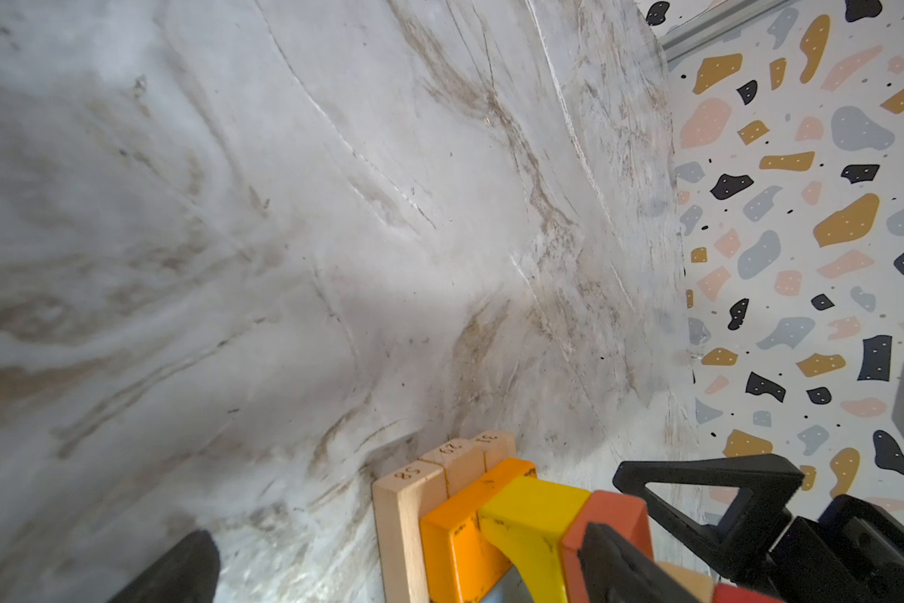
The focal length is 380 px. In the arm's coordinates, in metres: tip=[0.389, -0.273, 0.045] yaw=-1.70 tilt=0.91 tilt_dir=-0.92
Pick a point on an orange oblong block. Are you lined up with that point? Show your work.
Orange oblong block: pixel (467, 565)
Where the gripper would land, going straight down: (319, 519)
Error right in the picture ≈ 0.038 m
Error up in the picture ≈ -0.015 m
Picture right, in the arm's axes = (cos(yaw), sin(yaw)) = (cos(-1.70), sin(-1.70)) = (-0.129, -0.992)
Picture up, in the arm's axes = (-sin(yaw), cos(yaw)) = (0.992, -0.129)
Move = error right * picture right + error up * picture up = 0.038 * (-0.129, -0.992) + (-0.015) * (0.992, -0.129) = (-0.020, -0.036) m
Target = tip + move = (0.389, -0.273) + (-0.020, -0.036) = (0.369, -0.309) m
Length of the move = sqrt((-0.020)^2 + (-0.036)^2) = 0.041 m
Lined up (within 0.02 m)? 0.041 >= 0.02, so no
